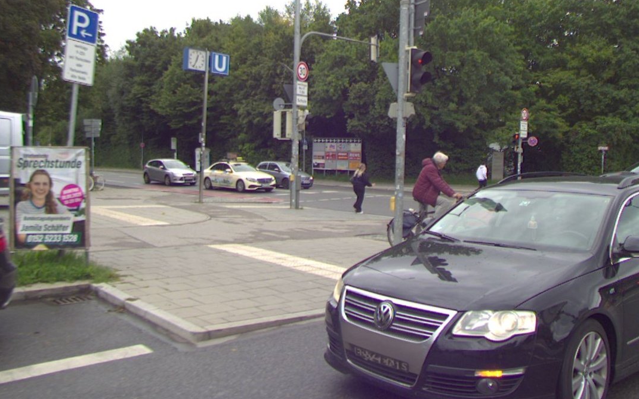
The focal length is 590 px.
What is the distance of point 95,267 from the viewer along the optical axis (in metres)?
7.34

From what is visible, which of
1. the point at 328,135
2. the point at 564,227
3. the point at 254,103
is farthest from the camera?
the point at 328,135

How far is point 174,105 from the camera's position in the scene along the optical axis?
178 feet

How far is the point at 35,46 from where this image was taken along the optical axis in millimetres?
27200

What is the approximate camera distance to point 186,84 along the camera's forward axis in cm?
5176

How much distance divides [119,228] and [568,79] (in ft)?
116

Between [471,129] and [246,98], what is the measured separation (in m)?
19.9

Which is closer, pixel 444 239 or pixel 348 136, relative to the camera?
pixel 444 239

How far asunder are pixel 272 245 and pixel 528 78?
39143mm

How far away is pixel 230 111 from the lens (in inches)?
2088

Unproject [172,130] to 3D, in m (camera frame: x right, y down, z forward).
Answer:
(-15.44, -6.99, 61.66)

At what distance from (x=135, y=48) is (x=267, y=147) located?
2238 cm

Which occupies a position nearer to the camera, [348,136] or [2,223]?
[2,223]

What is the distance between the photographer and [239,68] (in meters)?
48.4

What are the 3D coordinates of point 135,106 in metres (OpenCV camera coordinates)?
(-18.65, -9.07, 58.98)

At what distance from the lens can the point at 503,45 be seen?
119 feet

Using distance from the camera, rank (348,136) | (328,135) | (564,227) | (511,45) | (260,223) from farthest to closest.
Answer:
(328,135), (348,136), (511,45), (260,223), (564,227)

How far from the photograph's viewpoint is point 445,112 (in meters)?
36.0

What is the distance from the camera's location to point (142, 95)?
6106 centimetres

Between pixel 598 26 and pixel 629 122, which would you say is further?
pixel 598 26

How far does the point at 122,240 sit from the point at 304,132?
113 ft

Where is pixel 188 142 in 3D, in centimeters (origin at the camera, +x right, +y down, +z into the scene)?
(-1296, -545, 5811)

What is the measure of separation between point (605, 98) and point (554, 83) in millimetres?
3298
